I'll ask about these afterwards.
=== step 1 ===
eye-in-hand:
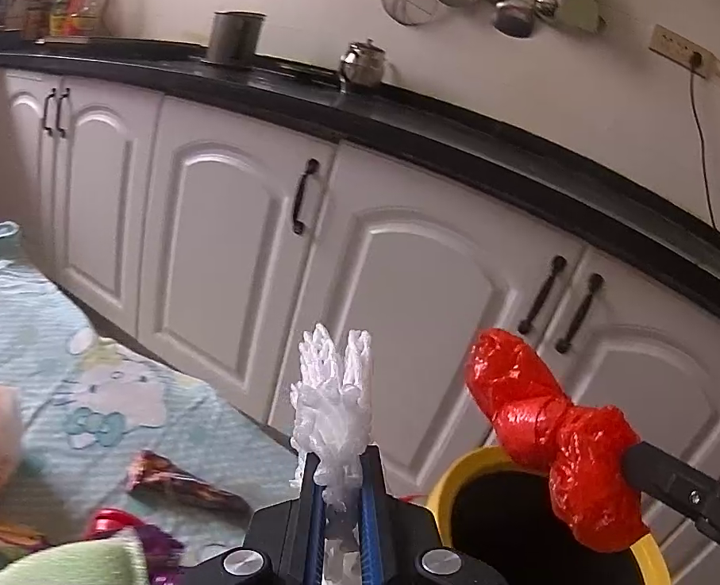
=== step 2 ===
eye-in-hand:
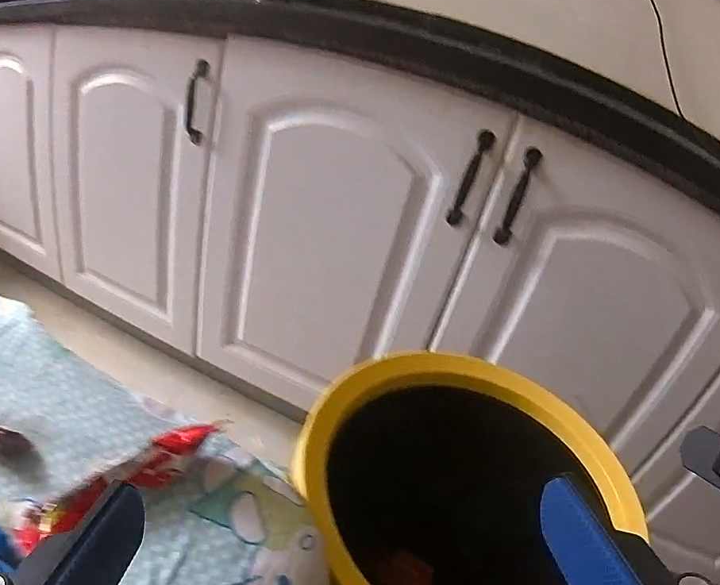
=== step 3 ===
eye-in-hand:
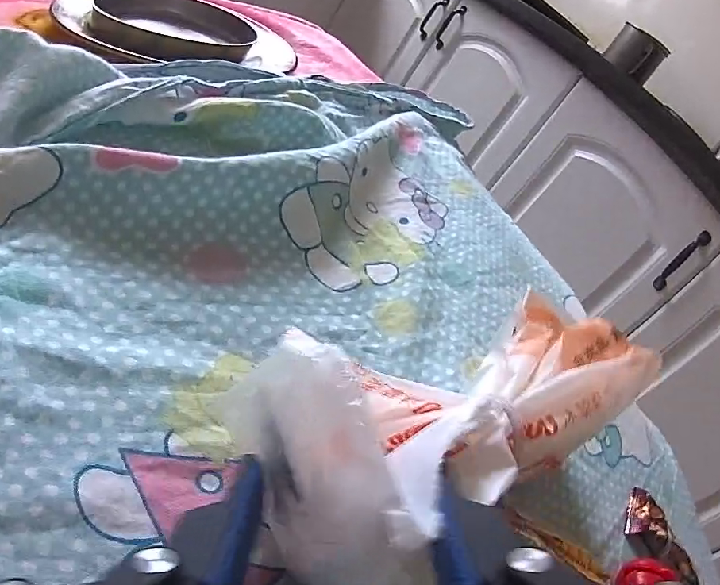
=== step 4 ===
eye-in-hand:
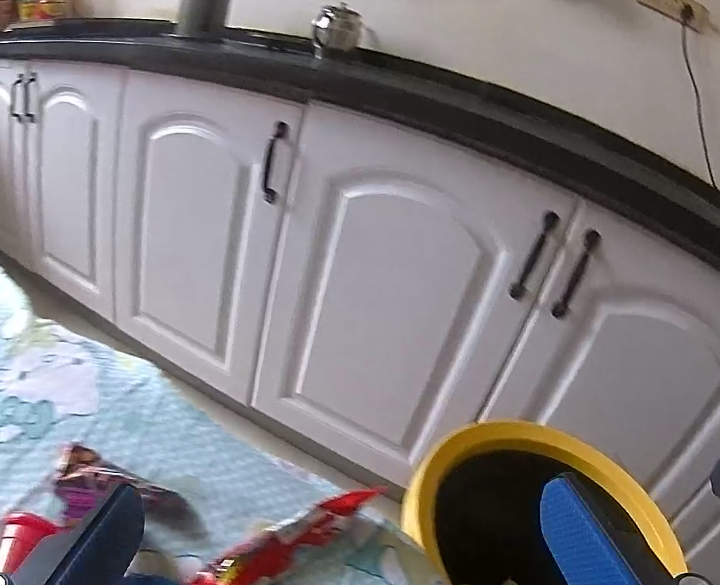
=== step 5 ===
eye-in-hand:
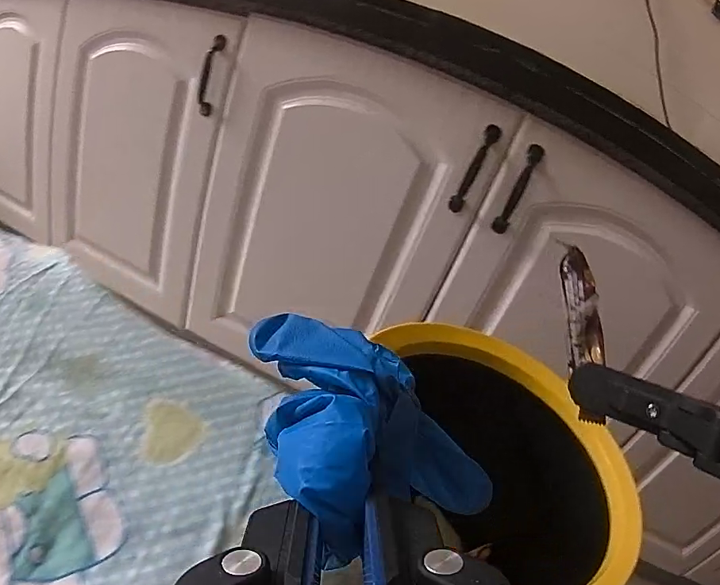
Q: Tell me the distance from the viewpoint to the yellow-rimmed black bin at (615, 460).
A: 376 mm
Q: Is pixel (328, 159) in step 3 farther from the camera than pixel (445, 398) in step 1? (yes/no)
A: no
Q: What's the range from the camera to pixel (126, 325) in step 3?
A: 144 mm
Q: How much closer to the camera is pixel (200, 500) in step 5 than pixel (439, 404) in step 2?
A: 229 mm
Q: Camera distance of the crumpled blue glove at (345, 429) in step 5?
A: 104 mm
